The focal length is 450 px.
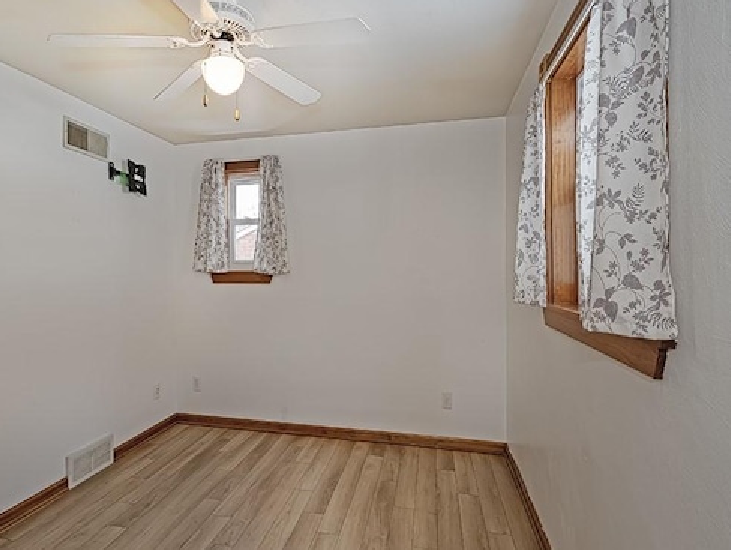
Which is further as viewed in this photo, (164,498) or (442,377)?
(442,377)

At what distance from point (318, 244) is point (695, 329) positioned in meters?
2.75

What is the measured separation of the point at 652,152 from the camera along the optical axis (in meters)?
1.02

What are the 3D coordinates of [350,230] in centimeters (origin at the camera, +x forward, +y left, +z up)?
(343, 13, 34)

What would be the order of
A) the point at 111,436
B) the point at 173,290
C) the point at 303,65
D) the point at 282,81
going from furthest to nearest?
the point at 173,290, the point at 111,436, the point at 303,65, the point at 282,81

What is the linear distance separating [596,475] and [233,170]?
10.3ft

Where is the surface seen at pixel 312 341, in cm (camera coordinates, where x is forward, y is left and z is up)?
(348, 43, -52)

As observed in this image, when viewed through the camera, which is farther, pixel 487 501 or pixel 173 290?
pixel 173 290

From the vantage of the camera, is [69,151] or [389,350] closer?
[69,151]

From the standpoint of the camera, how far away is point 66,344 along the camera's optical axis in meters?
2.54

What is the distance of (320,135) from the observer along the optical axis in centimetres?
346

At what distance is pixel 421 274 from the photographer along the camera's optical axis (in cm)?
335

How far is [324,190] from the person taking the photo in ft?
11.3

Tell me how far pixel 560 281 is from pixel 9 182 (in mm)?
2754

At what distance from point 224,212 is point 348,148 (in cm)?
113

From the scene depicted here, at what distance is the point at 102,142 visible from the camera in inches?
111

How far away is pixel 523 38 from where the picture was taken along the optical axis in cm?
213

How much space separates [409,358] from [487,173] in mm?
1449

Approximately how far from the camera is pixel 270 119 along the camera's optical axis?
3.10 m

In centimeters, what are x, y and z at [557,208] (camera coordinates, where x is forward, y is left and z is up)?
(203, -82, 29)

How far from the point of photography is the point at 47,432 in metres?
2.41

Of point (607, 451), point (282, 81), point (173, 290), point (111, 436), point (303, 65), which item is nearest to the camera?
point (607, 451)

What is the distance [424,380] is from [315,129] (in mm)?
2053
